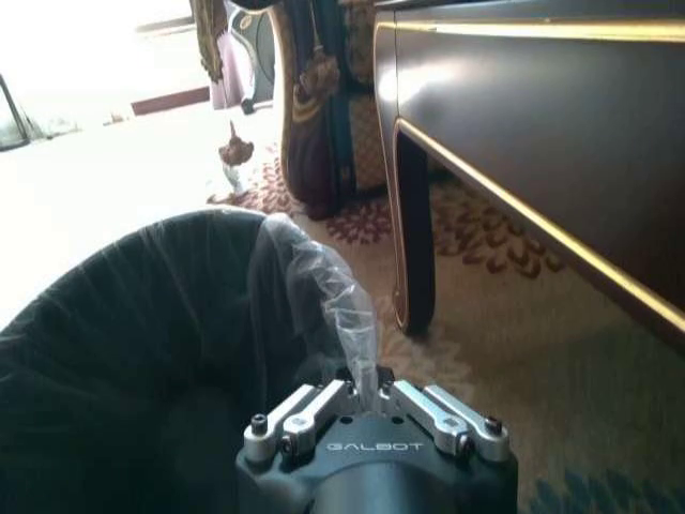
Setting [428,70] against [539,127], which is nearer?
[539,127]

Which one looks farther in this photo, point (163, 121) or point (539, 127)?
point (163, 121)

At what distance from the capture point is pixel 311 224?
104.6 cm

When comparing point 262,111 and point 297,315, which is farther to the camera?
point 262,111

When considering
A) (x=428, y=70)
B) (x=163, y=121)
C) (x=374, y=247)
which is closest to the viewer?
(x=428, y=70)

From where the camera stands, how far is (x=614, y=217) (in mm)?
190

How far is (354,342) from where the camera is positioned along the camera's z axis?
0.629ft

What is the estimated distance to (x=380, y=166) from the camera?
3.421 feet

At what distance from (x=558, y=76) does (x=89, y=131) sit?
3.533 m

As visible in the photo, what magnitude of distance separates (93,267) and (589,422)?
23.11 inches

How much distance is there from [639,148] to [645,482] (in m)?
0.410

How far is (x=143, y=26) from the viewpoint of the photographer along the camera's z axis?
301.0 centimetres

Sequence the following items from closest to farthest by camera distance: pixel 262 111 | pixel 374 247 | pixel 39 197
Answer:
pixel 374 247
pixel 39 197
pixel 262 111

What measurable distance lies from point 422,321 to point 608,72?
467 mm

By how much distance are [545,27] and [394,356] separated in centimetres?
47.4

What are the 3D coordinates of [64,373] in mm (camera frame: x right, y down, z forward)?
(-156, 45, 192)

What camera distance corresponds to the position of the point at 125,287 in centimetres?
21.1

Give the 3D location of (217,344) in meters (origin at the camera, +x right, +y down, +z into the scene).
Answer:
(-0.084, 0.039, 0.227)

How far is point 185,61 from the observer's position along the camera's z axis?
305.1 centimetres

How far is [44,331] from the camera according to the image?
0.615 feet

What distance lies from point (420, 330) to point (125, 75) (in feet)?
11.159

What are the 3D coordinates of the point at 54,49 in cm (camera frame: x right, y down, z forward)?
(-232.1, -127.3, 275.1)

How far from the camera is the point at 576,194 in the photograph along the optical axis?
213mm
